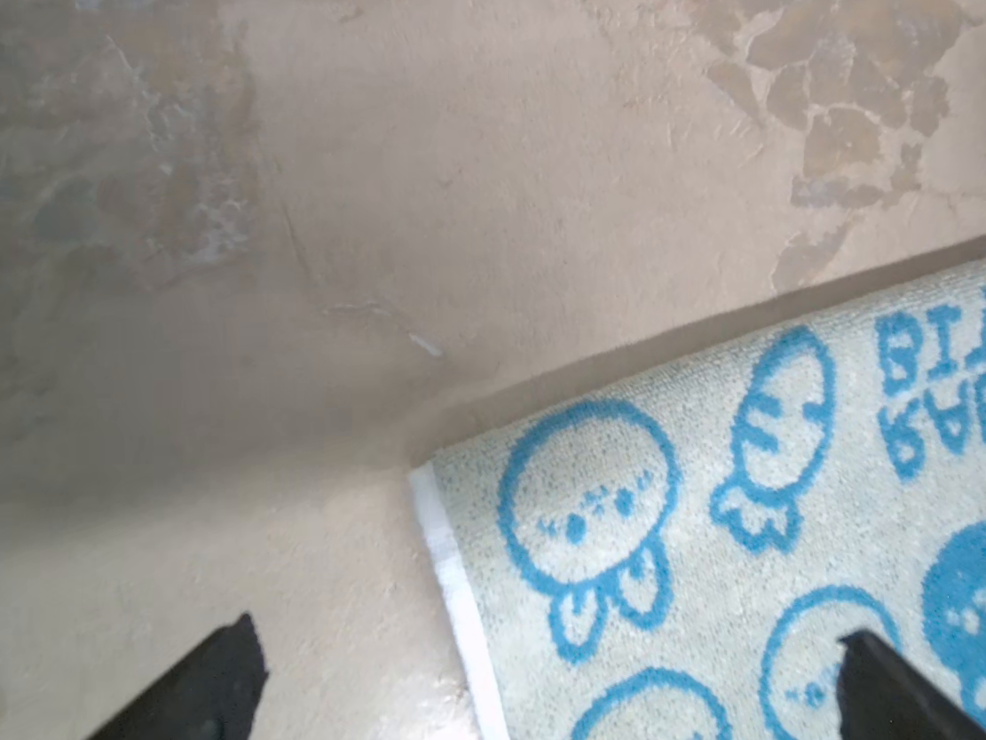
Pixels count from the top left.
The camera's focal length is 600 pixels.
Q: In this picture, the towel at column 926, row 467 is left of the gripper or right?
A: Right
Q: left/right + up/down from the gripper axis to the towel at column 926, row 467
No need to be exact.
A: Right by 12 cm, then down by 4 cm
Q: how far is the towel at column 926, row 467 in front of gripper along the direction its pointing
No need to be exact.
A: 9 cm
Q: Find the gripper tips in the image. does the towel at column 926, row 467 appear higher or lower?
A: Higher
